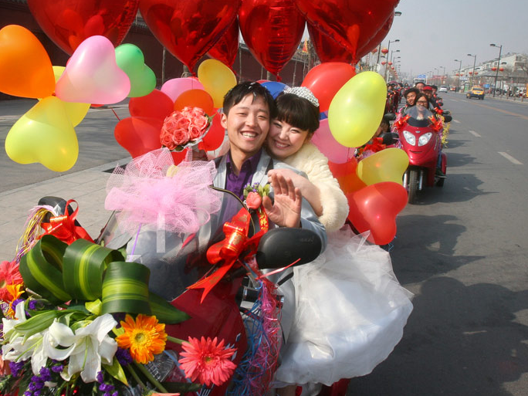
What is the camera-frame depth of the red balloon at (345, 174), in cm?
325.4
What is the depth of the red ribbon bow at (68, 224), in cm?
178.3
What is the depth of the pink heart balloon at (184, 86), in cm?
313.7
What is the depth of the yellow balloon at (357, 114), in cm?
243.4
